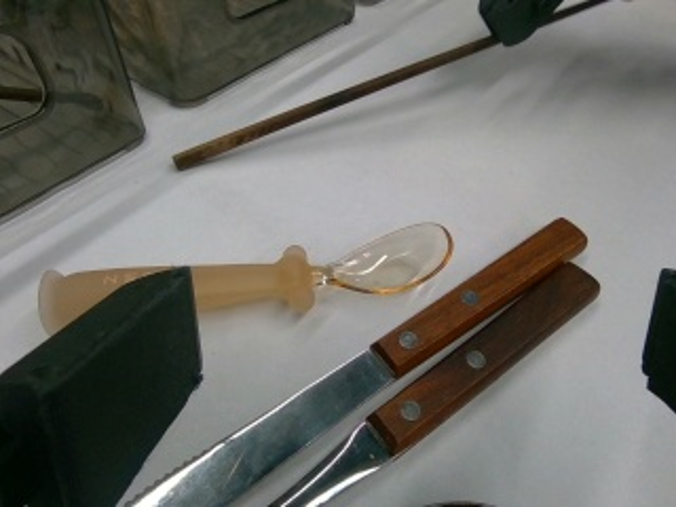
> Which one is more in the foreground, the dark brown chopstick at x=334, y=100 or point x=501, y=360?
Point x=501, y=360
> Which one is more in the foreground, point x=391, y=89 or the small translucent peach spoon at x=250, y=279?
The small translucent peach spoon at x=250, y=279
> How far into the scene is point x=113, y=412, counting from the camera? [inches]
2.5 inches
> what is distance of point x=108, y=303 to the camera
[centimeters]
7.2 centimeters
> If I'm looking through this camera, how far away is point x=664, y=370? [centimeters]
7.4 centimeters
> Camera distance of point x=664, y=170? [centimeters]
22.2 centimeters
